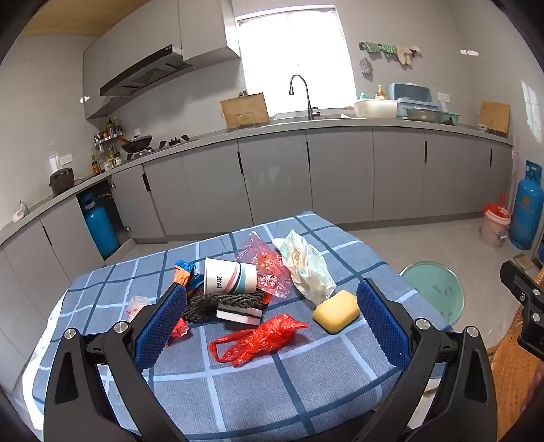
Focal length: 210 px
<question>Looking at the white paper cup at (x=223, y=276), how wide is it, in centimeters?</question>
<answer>5.4</answer>
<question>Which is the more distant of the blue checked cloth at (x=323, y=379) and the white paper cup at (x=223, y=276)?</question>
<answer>white paper cup</answer>
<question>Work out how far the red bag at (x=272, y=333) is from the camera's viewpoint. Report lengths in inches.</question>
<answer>10.7</answer>
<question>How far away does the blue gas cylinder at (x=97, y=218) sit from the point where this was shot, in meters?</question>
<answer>1.398</answer>
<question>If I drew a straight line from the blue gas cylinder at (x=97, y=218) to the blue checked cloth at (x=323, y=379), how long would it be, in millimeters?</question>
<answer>2002</answer>
